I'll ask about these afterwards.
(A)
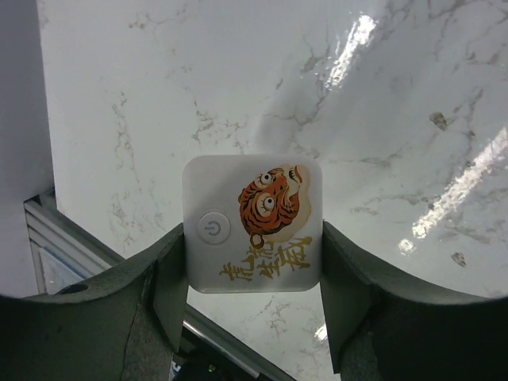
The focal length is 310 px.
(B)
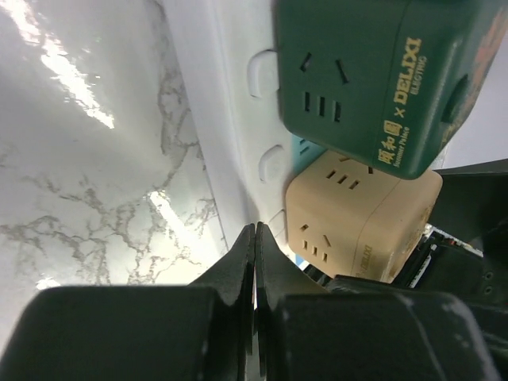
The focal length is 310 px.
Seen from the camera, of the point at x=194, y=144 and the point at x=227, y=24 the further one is the point at x=194, y=144.
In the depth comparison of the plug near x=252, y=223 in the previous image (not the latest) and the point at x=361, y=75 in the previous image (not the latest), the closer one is the plug near x=252, y=223 in the previous image (not the latest).
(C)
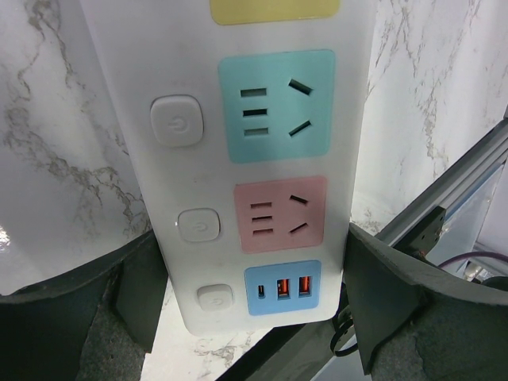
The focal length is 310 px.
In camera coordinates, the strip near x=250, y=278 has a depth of 13 centimeters.
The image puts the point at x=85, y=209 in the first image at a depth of 34 centimeters.
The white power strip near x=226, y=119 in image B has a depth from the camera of 11 centimeters.
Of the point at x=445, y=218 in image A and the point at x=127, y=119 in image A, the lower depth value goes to the point at x=445, y=218 in image A.
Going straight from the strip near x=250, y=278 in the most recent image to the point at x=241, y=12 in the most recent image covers 10 centimeters.
